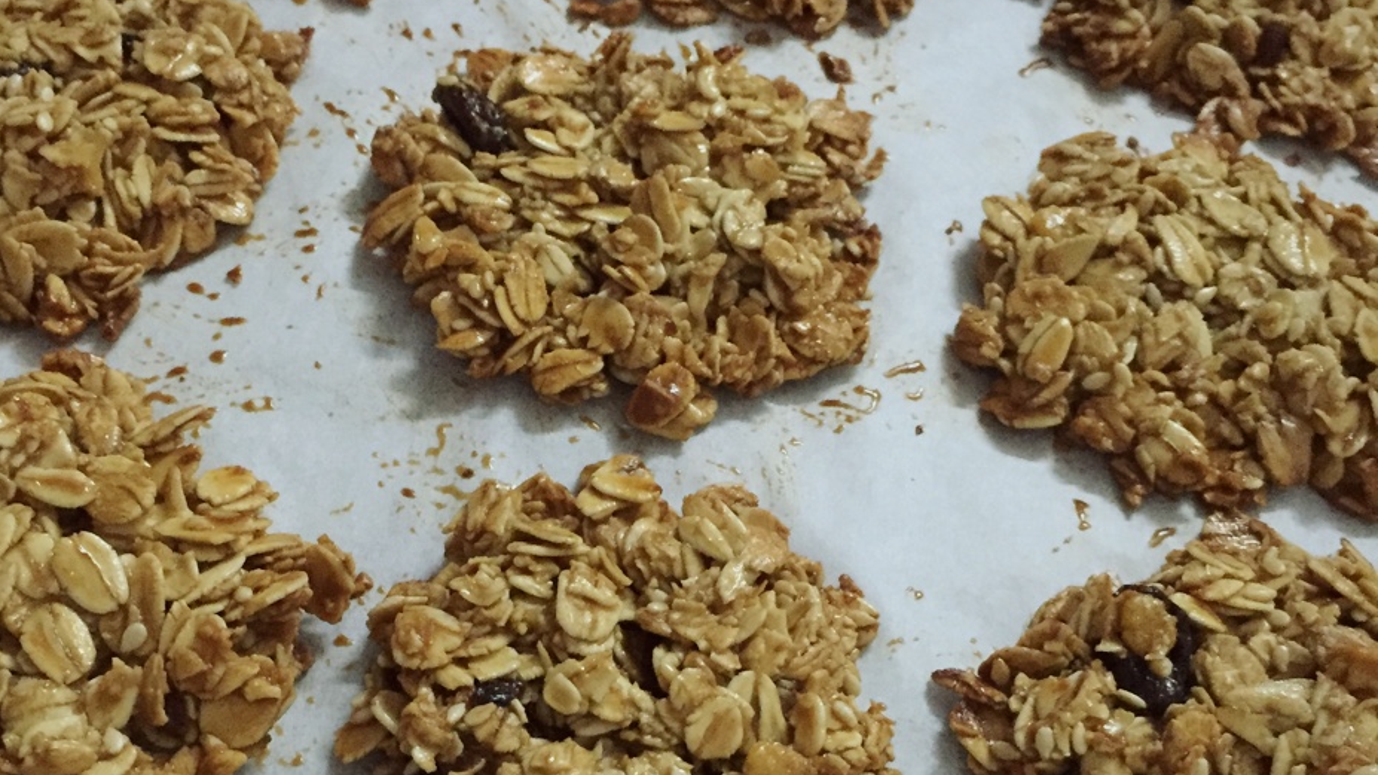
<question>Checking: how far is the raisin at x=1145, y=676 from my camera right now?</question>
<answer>26.2 centimetres</answer>
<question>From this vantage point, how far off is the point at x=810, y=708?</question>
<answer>25.5 centimetres</answer>
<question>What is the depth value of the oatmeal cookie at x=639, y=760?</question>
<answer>25.2 centimetres</answer>
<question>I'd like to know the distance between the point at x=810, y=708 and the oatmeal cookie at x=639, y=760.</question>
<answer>2.1 centimetres</answer>
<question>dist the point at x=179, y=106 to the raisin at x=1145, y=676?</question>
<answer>14.6 centimetres</answer>
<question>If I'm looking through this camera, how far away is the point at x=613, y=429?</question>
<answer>28.6 centimetres</answer>
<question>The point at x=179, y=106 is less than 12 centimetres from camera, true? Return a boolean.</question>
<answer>false</answer>
